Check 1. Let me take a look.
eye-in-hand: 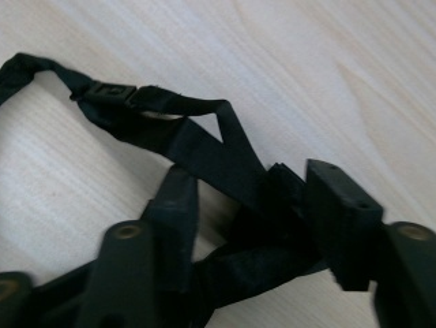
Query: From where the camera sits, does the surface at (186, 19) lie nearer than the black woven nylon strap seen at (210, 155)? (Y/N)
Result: N
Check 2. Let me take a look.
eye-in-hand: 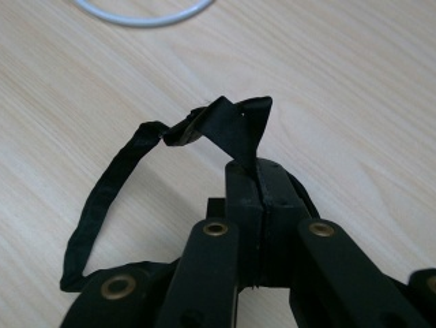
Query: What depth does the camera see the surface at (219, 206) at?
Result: 9.5 centimeters
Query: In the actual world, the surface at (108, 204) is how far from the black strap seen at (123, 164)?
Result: 2.6 centimeters
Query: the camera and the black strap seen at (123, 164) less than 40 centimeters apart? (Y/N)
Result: Y
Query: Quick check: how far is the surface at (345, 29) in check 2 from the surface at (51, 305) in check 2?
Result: 27.2 centimeters
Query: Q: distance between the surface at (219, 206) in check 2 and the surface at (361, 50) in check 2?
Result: 19.6 centimeters
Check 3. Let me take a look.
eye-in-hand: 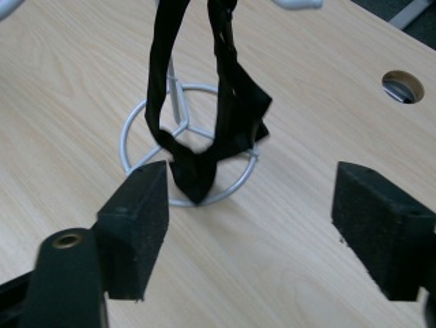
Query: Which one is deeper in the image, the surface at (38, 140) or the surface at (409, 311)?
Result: The surface at (38, 140)
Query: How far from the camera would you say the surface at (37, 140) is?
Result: 29.6 centimeters
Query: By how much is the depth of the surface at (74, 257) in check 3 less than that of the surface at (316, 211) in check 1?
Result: 2.6 centimeters
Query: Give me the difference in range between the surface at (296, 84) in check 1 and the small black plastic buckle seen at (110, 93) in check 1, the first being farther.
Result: 4.6 centimeters
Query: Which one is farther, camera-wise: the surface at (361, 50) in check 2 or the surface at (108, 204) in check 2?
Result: The surface at (361, 50) in check 2
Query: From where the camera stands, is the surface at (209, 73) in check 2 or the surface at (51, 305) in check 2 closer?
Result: The surface at (51, 305) in check 2
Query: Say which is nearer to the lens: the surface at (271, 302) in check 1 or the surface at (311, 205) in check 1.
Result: The surface at (311, 205) in check 1
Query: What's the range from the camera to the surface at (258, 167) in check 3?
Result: 29.0 centimeters
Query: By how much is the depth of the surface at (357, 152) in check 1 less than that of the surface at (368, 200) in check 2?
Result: 4.6 centimeters
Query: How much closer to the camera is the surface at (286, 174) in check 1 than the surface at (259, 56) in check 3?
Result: 24.1 centimeters
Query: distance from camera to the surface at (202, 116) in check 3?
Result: 31.3 centimeters
